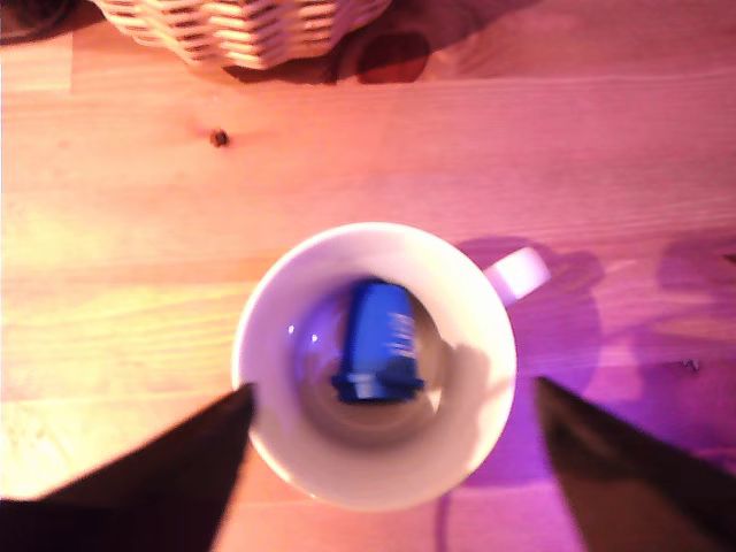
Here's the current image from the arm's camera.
I want to know how far the coffee cup seen at (374, 361) is from the camera. Answer in centimeters. No need to be exact. Reply in plain English.

I'd say 19 centimetres.

how far is the spot at (338, 351) from the coffee cup seen at (374, 361) in real life
Answer in centimeters. No need to be exact. Reply in plain English.

Close to 4 centimetres.

Determine whether the spot at (223, 186) is positioned at a distance of less than 13 centimetres from the camera. True or false?

false

